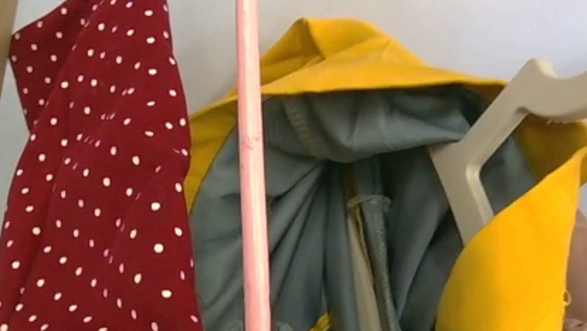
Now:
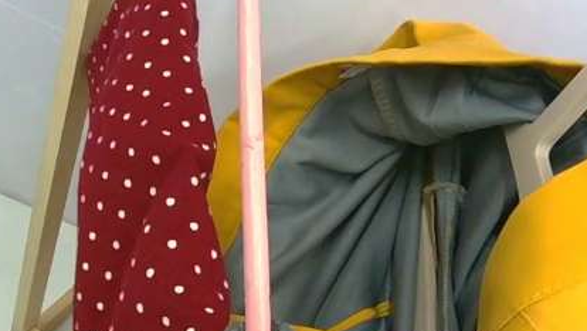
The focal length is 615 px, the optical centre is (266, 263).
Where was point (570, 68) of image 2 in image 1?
[490, 86]
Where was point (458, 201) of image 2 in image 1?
[384, 212]
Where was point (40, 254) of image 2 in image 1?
out of view
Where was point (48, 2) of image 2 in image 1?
out of view
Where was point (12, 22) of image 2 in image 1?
out of view
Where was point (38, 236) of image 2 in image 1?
out of view
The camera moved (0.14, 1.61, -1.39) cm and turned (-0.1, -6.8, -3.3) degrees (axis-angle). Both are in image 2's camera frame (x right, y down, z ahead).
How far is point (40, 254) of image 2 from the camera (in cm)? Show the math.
In image 1: out of view, so can't triangulate
Estimated depth: about 49.7 cm
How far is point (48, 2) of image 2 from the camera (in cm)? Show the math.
In image 1: out of view, so can't triangulate
Estimated depth: about 54.4 cm
